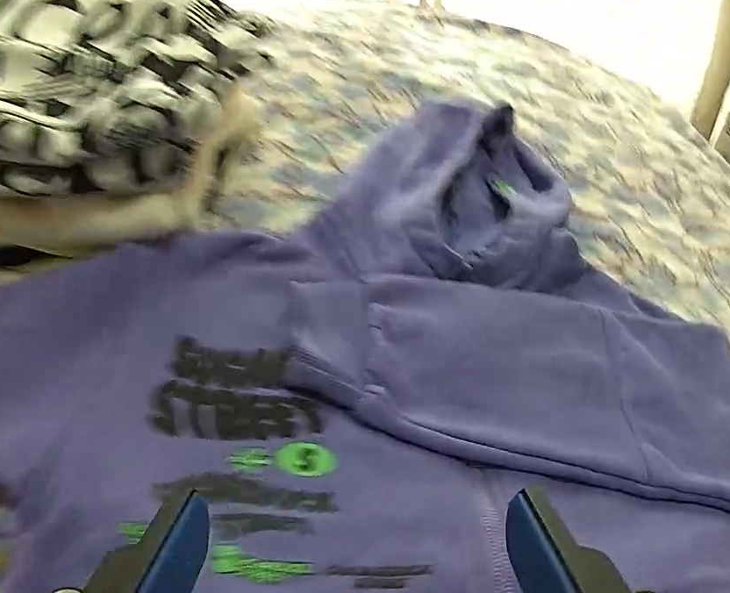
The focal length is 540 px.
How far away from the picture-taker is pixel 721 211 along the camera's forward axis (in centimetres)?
62.7

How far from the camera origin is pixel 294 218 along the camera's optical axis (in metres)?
0.454

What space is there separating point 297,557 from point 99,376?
6.14 inches

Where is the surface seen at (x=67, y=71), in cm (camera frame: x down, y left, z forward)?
(-18.1, 22.5, 34.6)

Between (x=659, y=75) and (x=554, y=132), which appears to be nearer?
(x=554, y=132)

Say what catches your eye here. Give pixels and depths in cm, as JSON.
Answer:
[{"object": "purple hoodie", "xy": [267, 467], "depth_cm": 26.5}]

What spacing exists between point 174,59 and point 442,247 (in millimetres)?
252

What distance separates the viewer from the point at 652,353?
391 millimetres

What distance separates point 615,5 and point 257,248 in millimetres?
1244

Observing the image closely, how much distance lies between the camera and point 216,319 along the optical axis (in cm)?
33.9

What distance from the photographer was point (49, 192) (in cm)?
32.7

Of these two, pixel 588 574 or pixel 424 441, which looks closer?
pixel 588 574

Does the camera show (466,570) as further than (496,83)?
No

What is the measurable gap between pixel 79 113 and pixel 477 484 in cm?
35.1

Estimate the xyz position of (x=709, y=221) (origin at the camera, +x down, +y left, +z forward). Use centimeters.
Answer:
(-11.2, -45.4, 60.8)

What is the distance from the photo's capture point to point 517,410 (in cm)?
32.6

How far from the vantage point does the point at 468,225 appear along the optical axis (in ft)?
1.518

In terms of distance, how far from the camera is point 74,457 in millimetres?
231
